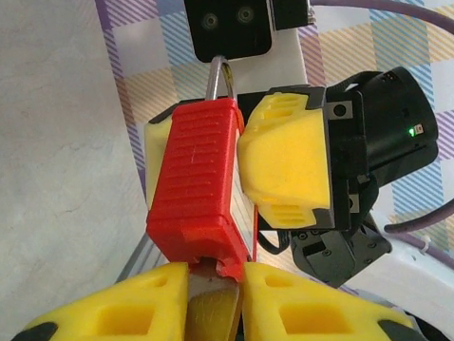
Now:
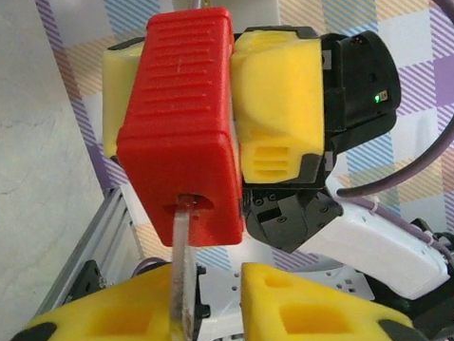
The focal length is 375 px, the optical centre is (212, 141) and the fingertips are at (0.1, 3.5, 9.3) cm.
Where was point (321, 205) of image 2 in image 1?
[368, 240]
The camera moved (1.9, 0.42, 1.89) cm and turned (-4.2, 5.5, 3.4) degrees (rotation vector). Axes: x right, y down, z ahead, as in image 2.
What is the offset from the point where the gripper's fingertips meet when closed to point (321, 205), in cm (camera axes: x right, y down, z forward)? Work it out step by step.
In image 1: (368, 240)
Lens distortion: too large to triangulate
Depth: about 28.0 cm
Right of the camera = (x - centre x) * depth / focal length = (321 - 212) * 28.0 / 375 = 8.1 cm
Down from the camera = (y - centre y) * depth / focal length = (205 - 141) * 28.0 / 375 = 4.8 cm
Offset = (right, down, depth) - fingertips = (8.1, 4.8, 28.0) - (0.1, 3.5, 9.3) = (8.0, 1.3, 18.7) cm
Would closing now pinch that exact spot? no
